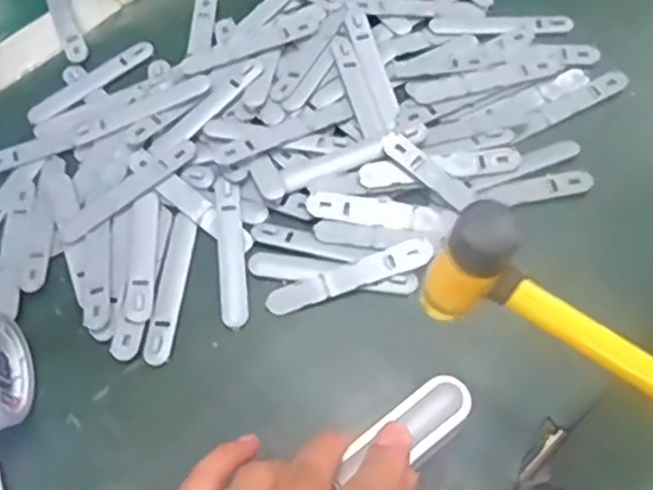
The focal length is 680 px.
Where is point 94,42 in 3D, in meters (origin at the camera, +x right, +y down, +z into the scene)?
(-0.163, -0.141, 0.476)

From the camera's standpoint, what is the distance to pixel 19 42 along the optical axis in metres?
0.493

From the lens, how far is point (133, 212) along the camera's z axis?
1.336 ft

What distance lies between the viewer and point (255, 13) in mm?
477

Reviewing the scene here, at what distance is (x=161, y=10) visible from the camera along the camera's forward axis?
0.482 meters

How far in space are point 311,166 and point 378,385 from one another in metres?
0.136

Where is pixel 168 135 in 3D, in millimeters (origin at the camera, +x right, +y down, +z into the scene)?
(-98, -68, 423)

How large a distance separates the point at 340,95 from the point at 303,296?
13.5 cm

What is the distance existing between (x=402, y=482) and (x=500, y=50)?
29.2 centimetres

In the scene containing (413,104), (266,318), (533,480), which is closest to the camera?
(533,480)

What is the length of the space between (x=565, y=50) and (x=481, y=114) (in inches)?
3.01

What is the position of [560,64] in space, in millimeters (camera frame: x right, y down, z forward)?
(149, -115, 439)

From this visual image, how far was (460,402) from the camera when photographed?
0.313 m

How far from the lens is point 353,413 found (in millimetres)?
360

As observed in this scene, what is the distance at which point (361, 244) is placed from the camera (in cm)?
39.0

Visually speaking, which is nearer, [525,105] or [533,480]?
[533,480]

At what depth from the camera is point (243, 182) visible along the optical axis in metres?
0.409

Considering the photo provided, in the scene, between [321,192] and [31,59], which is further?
[31,59]

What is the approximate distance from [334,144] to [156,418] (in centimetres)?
18.9

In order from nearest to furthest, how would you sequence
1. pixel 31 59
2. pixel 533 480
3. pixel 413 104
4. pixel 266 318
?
pixel 533 480 → pixel 266 318 → pixel 413 104 → pixel 31 59

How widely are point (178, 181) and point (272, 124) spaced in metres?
0.068

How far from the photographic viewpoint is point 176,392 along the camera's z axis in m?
0.361

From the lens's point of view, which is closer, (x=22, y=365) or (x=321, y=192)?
(x=22, y=365)
